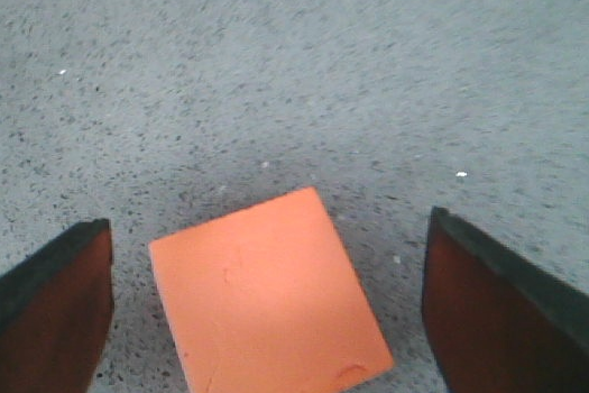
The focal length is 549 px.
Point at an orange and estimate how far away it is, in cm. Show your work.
Position in the image: (267, 313)
Endpoints: (174, 344), (359, 280)
Span in the image = sqrt((359 - 174)**2 + (344 - 280)**2) = 196 px
Physical span ~ 6.1 cm
Distance = focal length * physical span / span in the image = 549 * 6.1 / 196 = 17.1 cm
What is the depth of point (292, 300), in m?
0.17
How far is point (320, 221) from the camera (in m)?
0.19
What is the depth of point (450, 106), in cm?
28.9
